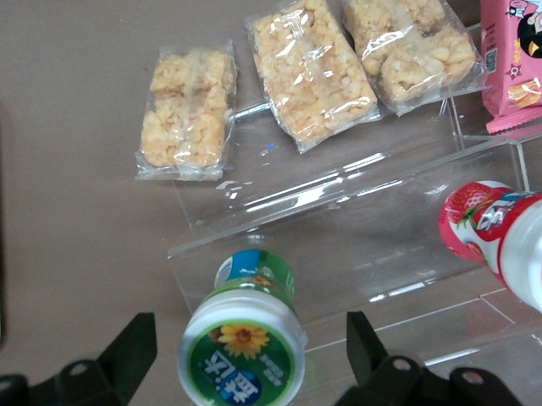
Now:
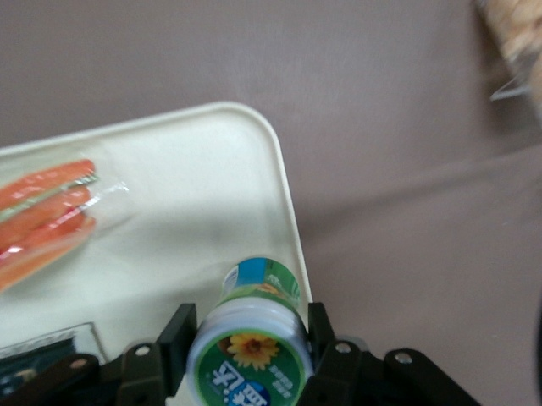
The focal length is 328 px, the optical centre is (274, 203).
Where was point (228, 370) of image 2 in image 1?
moved
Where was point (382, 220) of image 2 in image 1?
[66, 204]
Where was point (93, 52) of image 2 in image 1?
out of view
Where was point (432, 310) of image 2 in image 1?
[93, 285]
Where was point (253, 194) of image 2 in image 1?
out of view
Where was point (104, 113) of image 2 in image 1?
out of view
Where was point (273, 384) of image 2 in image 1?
moved
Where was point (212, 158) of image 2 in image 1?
out of view
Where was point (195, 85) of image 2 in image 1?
out of view
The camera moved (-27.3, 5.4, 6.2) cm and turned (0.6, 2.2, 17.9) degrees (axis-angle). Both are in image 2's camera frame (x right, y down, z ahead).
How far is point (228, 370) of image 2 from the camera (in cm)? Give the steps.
Match in image 1: it moved, so can't triangulate
Depth by eye ≈ 13.5 cm
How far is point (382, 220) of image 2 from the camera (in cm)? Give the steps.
Match in image 1: (66, 204)
Lens distortion: small
Corrected for the turn = (66, 204) rotated by (-0.6, -2.2, -17.9) degrees = (59, 275)
Parallax in x = 59 − 382 = -323 px
Pixels from centre = 59 − 274 = -215 px
Depth = (focal length × move right − pixels from centre × move ahead) ÷ parallax = (328 × (-27.3) − (-215) × 6.2) ÷ (-323) = (-8954.4 − (-1333)) ÷ (-323) = -7621.4 ÷ (-323) = 23.6 cm
